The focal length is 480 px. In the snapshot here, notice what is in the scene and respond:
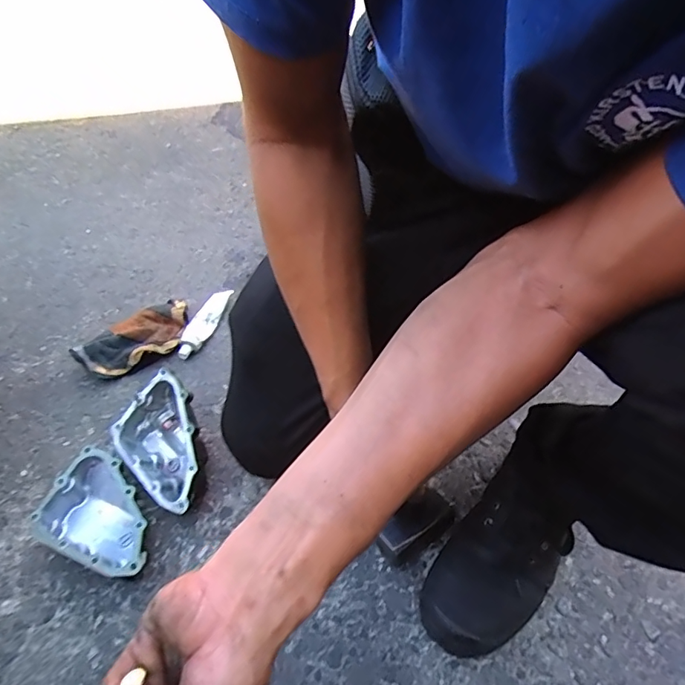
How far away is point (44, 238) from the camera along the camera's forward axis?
35.23 inches

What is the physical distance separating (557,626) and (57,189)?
44.93 inches

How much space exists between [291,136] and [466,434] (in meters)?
0.231

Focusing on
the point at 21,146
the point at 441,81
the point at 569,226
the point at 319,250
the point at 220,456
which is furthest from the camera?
the point at 21,146

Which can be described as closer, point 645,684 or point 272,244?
point 272,244

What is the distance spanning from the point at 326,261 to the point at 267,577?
222mm

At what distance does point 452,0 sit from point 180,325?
2.081 feet

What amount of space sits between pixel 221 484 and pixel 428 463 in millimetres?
423

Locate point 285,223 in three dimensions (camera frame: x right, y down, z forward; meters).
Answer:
(-0.042, -0.087, 0.356)

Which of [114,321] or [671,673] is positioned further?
[114,321]

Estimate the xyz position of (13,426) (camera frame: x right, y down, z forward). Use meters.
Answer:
(-0.458, 0.116, 0.672)

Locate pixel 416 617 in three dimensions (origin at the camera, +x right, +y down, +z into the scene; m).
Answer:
(0.081, 0.301, 0.532)

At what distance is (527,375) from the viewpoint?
27.4 cm

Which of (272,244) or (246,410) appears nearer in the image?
(272,244)

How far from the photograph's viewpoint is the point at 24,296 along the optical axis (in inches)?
31.78

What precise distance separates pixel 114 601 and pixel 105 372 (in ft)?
1.024

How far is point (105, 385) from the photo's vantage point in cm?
71.3

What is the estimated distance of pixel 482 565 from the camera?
496mm

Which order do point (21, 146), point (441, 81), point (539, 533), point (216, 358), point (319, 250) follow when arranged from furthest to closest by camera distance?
1. point (21, 146)
2. point (216, 358)
3. point (539, 533)
4. point (319, 250)
5. point (441, 81)

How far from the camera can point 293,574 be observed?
0.856 ft

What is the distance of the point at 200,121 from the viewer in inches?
46.14

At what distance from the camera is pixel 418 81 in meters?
0.247

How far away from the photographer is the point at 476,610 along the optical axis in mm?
476
